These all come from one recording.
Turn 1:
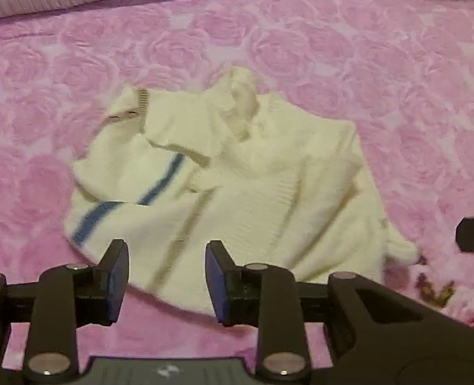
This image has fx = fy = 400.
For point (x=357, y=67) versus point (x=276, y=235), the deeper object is point (x=357, y=67).
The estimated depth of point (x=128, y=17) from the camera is 778 millimeters.
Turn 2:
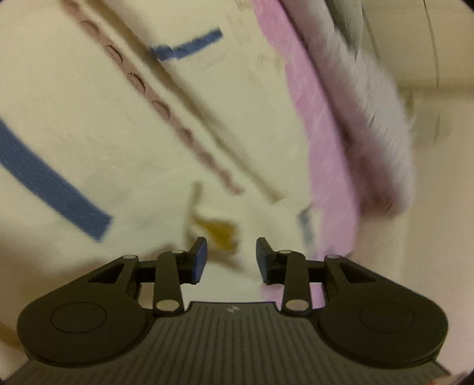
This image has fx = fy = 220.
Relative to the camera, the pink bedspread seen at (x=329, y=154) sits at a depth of 584 millimeters.
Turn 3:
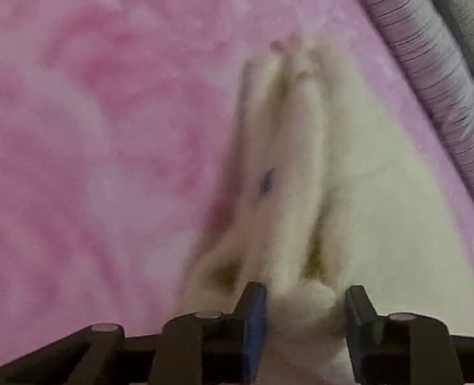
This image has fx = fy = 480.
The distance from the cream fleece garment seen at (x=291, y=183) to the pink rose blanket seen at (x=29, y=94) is 109 millimeters.
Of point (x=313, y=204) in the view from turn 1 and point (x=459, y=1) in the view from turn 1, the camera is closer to point (x=313, y=204) in the view from turn 1.
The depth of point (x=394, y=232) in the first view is 505 millimeters.
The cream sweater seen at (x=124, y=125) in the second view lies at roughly 144 millimeters from the camera.
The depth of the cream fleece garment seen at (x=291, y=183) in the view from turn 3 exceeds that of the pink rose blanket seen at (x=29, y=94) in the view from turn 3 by 55 millimeters.
